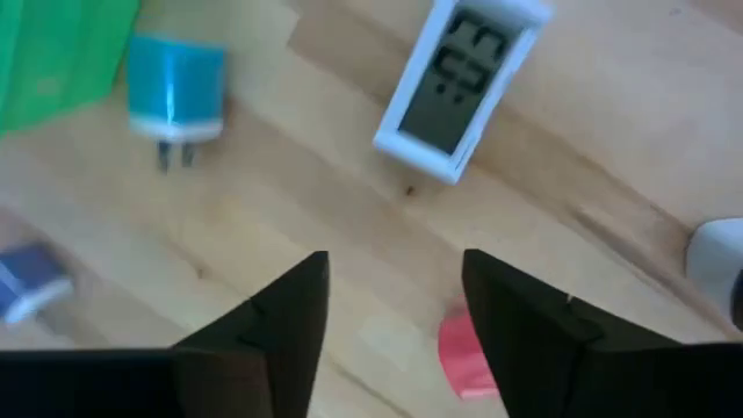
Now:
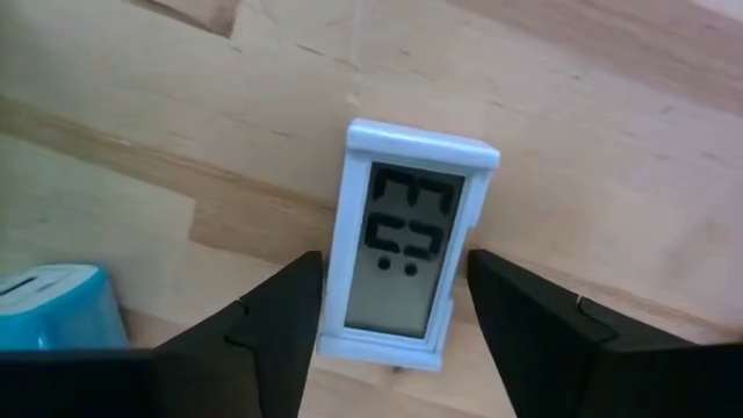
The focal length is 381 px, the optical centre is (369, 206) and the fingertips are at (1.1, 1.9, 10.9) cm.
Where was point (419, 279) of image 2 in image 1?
[462, 108]
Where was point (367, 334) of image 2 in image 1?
[412, 138]
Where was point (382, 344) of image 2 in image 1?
[421, 148]
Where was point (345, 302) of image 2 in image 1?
[404, 110]
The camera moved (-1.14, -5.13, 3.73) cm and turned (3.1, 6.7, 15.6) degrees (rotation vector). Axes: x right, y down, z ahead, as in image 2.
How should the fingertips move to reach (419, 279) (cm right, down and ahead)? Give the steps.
Match in image 1: (462, 108)
Lens distortion: small
With the camera's turn undone = (462, 108) rotated by (-3.1, -6.7, -15.6) degrees = (390, 116)
Shift in y = 116 - 279 = -163 px
Pixels from centre = 116 - 206 = -90 px
Depth = (focal length · move down - pixels from centre · move ahead) / shift = (381 · (-5.13) - (-90) · 3.73) / (-163) = (-1954.53 - (-335.7)) / (-163) = -1618.83 / (-163) = 9.9 cm
Right of the camera = (x - centre x) · depth / focal length = (419 - 369) · 9.9 / 381 = 1.3 cm
Down from the camera = (y - centre y) · depth / focal length = (279 - 206) · 9.9 / 381 = 1.9 cm
Offset = (right, down, depth) - fingertips = (1.3, 1.9, 9.9) - (1.1, 1.9, 10.9) = (0.2, 0.0, -1.0) cm
Between the fingers? yes
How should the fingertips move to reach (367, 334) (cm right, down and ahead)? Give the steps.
Match in image 1: (412, 138)
Lens distortion: small
With the camera's turn undone = (412, 138) rotated by (-3.1, -6.7, -15.6) degrees = (351, 156)
Shift in y = 156 - 334 = -178 px
Pixels from centre = 156 - 206 = -50 px
Depth = (focal length · move down - pixels from centre · move ahead) / shift = (381 · (-5.13) - (-50) · 3.73) / (-178) = (-1954.53 - (-186.5)) / (-178) = -1768.03 / (-178) = 9.9 cm
Right of the camera = (x - centre x) · depth / focal length = (367 - 369) · 9.9 / 381 = -0.1 cm
Down from the camera = (y - centre y) · depth / focal length = (334 - 206) · 9.9 / 381 = 3.3 cm
Offset = (right, down, depth) - fingertips = (-0.1, 3.3, 9.9) - (1.1, 1.9, 10.9) = (-1.2, 1.4, -1.0) cm
Between the fingers? maybe
